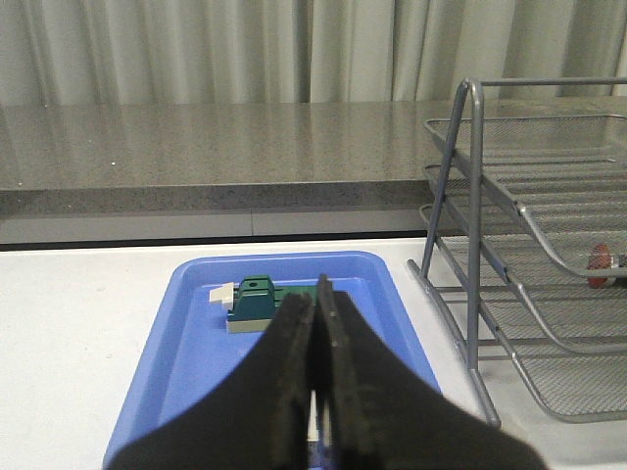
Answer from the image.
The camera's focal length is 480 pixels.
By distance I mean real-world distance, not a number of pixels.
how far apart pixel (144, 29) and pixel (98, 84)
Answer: 0.19 meters
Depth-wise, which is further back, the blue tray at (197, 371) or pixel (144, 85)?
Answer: pixel (144, 85)
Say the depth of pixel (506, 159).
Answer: 0.58 meters
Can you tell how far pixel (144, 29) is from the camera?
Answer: 1.20 meters
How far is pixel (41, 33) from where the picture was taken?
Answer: 1.16 meters
